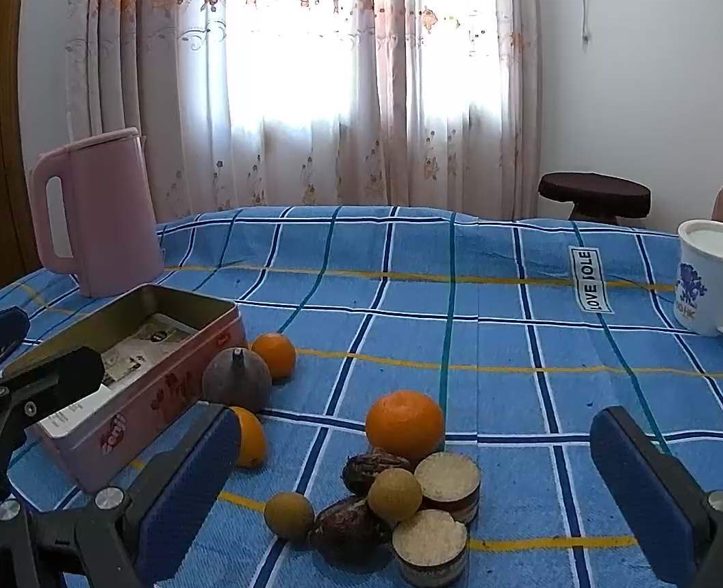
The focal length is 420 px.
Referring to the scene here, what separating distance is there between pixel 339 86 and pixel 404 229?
3.682ft

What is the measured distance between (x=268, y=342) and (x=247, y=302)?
0.145 meters

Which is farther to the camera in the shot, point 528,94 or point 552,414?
point 528,94

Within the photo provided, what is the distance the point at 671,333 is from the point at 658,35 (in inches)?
92.63

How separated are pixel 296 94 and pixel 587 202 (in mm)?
1462

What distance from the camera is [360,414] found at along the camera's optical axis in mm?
286

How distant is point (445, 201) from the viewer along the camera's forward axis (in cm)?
190.3

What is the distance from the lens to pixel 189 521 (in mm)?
78

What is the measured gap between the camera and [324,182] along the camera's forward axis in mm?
1463

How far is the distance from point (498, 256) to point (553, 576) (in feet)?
1.178

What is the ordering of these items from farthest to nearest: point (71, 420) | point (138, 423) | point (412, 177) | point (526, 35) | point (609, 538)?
1. point (526, 35)
2. point (412, 177)
3. point (71, 420)
4. point (138, 423)
5. point (609, 538)

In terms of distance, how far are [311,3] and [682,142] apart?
2.035 m

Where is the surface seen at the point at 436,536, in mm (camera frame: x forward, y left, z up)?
(164, -31, -109)

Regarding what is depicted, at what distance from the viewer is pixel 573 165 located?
2.259 m

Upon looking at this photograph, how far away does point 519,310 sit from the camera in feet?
1.310

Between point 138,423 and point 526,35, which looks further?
point 526,35

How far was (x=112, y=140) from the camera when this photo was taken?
456 mm

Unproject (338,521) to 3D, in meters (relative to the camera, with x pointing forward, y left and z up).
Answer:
(0.174, 0.013, -0.104)

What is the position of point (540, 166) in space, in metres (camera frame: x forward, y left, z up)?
(2.401, -1.117, 0.809)

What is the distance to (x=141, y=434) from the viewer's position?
25.7cm

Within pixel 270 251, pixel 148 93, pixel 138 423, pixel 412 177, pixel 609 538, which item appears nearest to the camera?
pixel 609 538

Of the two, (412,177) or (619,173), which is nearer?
(412,177)

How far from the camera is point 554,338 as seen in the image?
0.348 m
